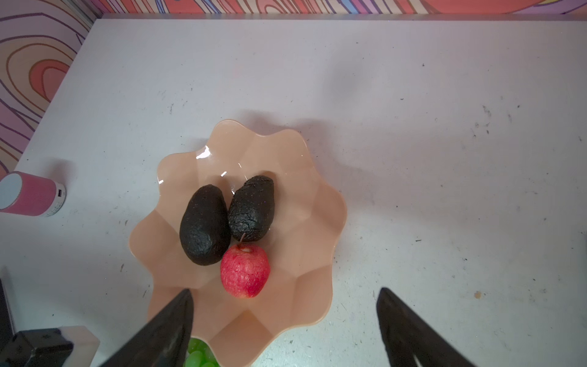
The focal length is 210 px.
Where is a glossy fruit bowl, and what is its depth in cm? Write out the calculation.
Location: (237, 325)
Opposite edges: (152, 297), (328, 184)
Span in the image = √((328 − 152)² + (297 − 184)²) = 209 px
Physical span ≈ 24.2 cm
Depth = focal length × physical span ÷ span in the image = 210 × 24.2 ÷ 209 = 24.3 cm
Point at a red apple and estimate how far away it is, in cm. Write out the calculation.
Location: (245, 269)
Opposite edges: (220, 268), (269, 273)
Span in the image = √((269 − 220)² + (273 − 268)²) = 49 px
Physical span ≈ 5.7 cm
Depth = focal length × physical span ÷ span in the image = 210 × 5.7 ÷ 49 = 24.4 cm
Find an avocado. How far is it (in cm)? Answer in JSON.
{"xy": [204, 230], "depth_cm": 24.6}
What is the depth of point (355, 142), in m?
0.307
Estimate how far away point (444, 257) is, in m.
0.247
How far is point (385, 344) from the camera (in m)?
0.086
